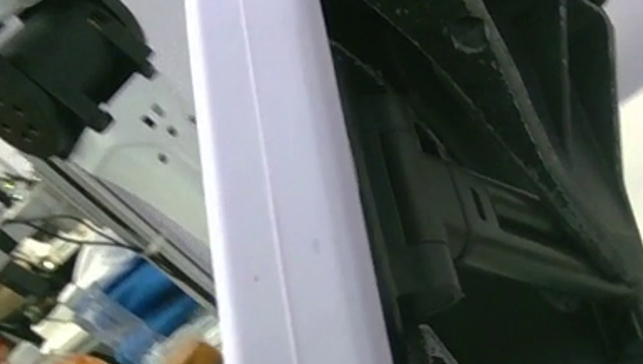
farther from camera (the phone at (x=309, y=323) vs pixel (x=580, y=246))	Pixel (x=580, y=246).
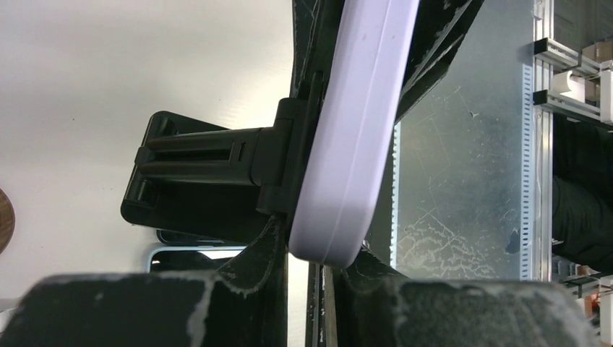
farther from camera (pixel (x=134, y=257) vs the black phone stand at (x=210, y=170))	Pixel (x=134, y=257).
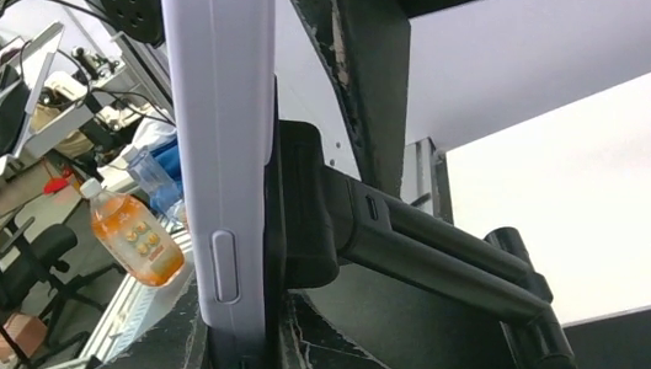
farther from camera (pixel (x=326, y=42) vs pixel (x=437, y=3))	Pixel (x=437, y=3).
